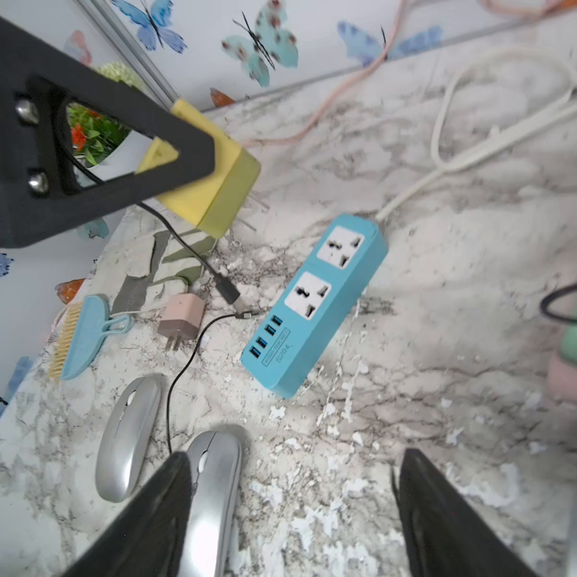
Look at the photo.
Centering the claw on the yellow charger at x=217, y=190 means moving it 32 millimeters left and 59 millimeters up.
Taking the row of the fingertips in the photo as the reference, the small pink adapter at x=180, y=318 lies above it.
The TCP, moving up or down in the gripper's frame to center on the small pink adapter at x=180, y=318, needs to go 99 millimeters down.
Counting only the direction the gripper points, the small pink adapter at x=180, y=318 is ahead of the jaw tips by 239 millimeters.
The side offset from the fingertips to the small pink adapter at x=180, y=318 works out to 119 millimeters left.
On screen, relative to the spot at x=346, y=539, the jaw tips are higher.
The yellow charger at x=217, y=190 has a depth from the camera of 146 millimeters.
